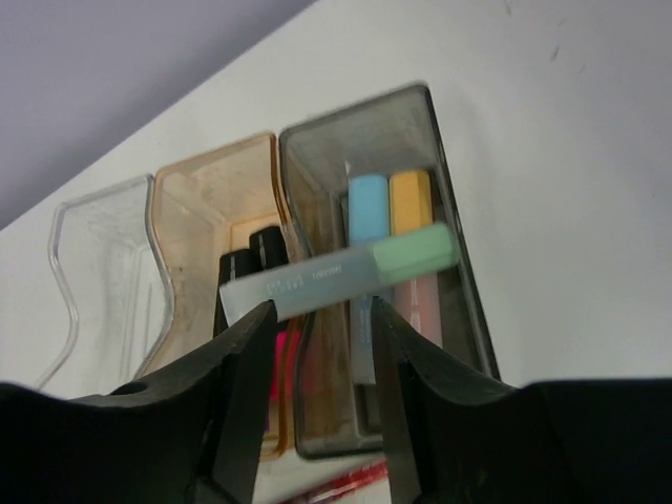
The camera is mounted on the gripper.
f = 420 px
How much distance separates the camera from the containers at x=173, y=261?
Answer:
24 centimeters
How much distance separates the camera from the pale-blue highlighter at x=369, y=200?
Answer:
23 centimeters
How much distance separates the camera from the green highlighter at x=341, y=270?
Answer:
19 centimeters
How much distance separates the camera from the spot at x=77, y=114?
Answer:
36 centimeters
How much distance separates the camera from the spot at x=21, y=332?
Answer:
33 centimeters
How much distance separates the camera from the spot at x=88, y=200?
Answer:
25 centimeters
